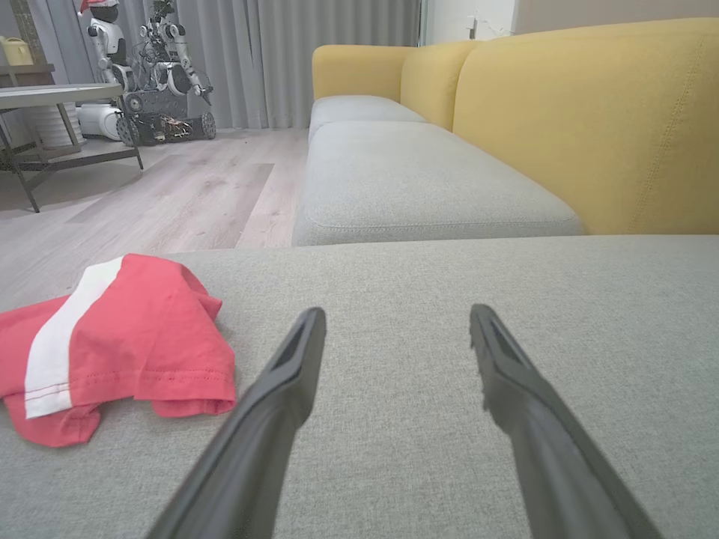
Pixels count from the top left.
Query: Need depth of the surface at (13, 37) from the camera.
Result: 2.40 m.
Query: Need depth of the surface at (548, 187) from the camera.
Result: 0.86 m.
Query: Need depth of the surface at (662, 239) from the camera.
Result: 0.49 m.
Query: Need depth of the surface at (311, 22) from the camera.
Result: 3.30 m.
